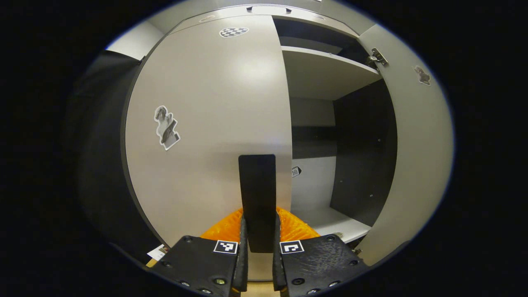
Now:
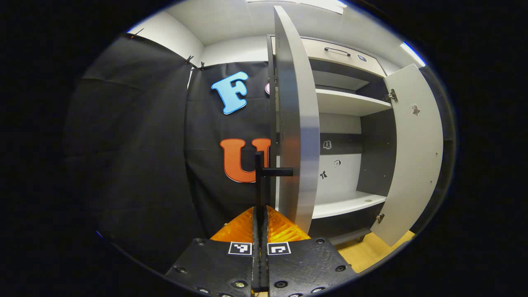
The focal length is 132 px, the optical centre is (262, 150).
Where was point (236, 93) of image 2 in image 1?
hidden
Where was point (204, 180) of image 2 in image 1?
hidden
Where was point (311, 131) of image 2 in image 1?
moved
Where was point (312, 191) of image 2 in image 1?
moved
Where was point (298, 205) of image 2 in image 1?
moved
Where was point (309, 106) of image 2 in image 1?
moved
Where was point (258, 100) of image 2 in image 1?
hidden
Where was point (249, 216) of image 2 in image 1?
on the gripper
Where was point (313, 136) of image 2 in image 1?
moved
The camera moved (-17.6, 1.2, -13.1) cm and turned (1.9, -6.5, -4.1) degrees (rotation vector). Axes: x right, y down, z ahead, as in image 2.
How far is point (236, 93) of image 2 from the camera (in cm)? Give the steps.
Same point in image 1: hidden, so can't triangulate
Depth ≈ 73.5 cm
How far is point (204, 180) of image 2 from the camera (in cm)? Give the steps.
Same point in image 1: hidden, so can't triangulate
Depth ≈ 75.2 cm
